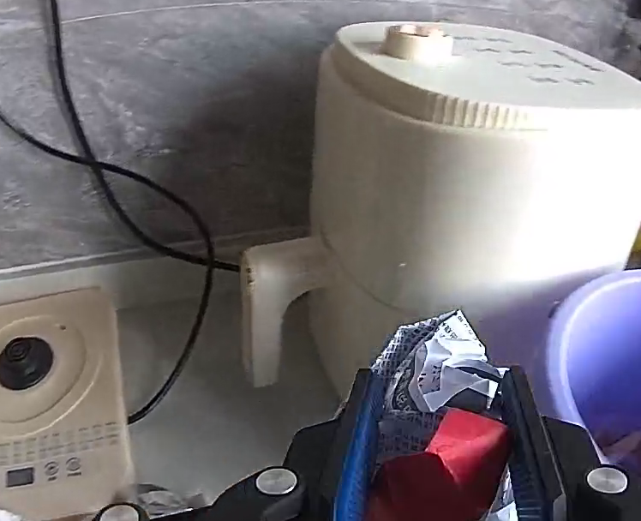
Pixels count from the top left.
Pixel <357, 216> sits 11 inches from the camera.
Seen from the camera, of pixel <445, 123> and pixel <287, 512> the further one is pixel <445, 123>.
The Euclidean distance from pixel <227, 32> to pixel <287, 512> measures 15 inches.
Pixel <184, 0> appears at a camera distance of 14 inches.
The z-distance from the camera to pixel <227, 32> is 15 inches.
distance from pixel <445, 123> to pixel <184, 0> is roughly 10 inches
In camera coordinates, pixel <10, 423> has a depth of 13 inches.
